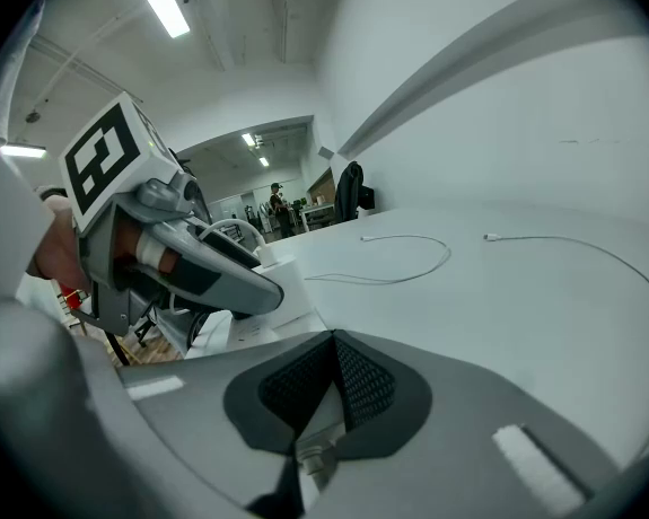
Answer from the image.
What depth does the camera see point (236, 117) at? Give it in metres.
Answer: 1.91
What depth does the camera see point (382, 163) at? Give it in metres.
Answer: 1.51
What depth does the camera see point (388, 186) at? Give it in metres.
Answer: 1.54
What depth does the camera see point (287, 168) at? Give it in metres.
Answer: 4.91
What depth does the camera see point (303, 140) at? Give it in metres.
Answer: 4.43
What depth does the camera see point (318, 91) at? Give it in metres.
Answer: 1.97
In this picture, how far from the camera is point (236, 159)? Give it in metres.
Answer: 4.58
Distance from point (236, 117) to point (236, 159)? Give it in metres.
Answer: 3.22
